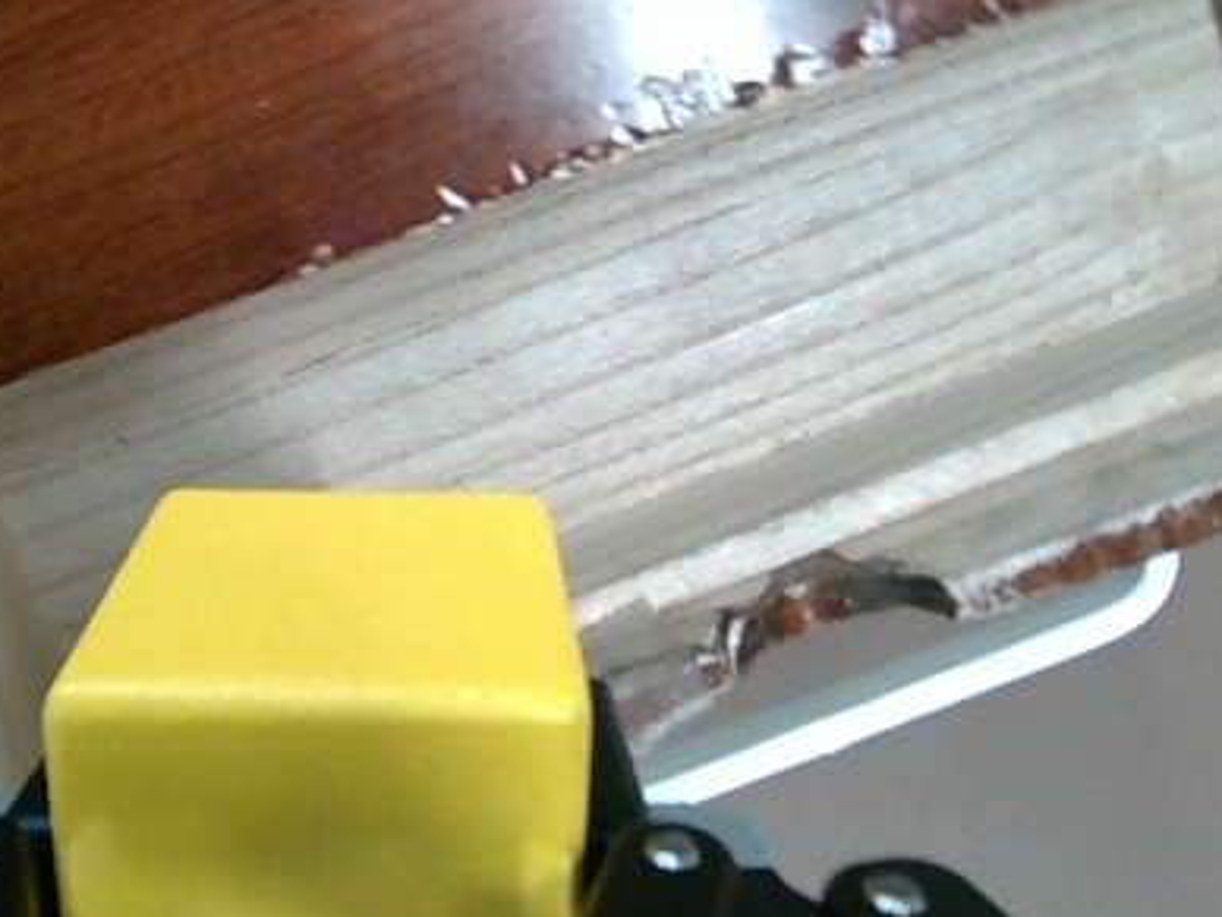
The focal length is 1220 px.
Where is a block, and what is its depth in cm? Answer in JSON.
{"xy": [322, 713], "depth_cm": 11.4}
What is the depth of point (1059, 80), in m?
0.271
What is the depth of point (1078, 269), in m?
0.275
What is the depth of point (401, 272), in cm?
27.1
